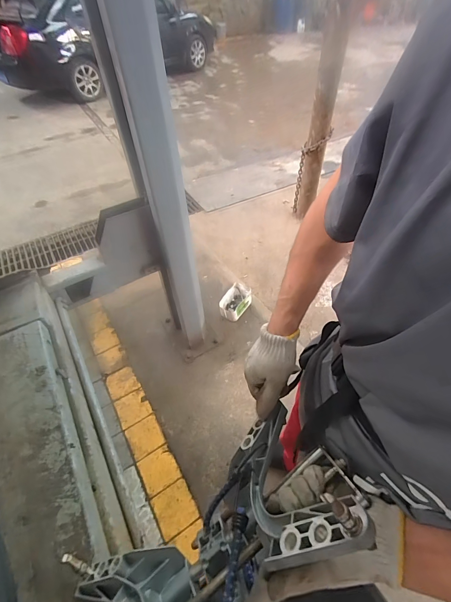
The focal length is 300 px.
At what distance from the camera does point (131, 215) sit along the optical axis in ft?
3.417

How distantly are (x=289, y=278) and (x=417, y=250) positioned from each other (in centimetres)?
23.5

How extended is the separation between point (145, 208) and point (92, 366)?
95.1cm

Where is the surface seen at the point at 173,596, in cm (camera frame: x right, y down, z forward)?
(-7.2, 40.5, 43.0)

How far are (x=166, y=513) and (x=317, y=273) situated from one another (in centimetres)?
116.2

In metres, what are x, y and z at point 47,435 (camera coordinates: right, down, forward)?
(-0.374, 0.280, 0.641)

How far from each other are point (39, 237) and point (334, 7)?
8.289 feet

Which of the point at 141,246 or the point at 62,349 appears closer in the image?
the point at 62,349

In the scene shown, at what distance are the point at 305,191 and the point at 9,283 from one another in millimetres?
1991

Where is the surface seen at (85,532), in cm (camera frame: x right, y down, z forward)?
(-24.2, 39.7, 53.3)

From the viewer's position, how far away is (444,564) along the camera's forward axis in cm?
30.6

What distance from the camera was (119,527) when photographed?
604mm

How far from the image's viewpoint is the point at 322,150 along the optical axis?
6.732 feet

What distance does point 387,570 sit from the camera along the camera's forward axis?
321mm

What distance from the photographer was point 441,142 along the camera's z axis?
207 millimetres

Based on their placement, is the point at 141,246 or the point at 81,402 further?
the point at 141,246

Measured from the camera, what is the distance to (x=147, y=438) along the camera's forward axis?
1.349m

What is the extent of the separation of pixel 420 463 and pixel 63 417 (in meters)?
0.662

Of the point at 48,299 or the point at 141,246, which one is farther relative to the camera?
the point at 141,246

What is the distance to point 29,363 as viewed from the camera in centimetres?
74.9

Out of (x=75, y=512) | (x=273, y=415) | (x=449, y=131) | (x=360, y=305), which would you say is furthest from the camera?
(x=75, y=512)

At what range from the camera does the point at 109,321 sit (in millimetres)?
1828

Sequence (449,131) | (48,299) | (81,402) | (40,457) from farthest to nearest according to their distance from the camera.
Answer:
(48,299) → (81,402) → (40,457) → (449,131)
